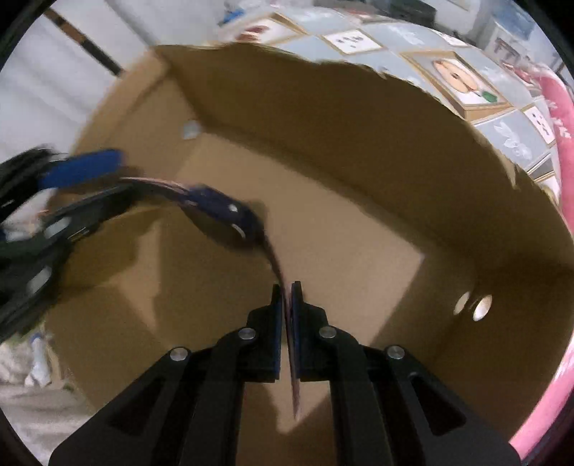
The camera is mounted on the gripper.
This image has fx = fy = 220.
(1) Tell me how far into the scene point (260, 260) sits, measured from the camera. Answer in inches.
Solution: Roughly 7 in
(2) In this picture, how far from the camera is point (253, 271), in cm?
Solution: Roughly 17 cm
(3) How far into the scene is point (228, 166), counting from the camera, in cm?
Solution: Roughly 18 cm
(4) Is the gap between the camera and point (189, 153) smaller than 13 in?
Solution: Yes
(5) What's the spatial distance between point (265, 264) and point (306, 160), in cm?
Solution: Roughly 9 cm
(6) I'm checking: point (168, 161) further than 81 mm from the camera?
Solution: Yes
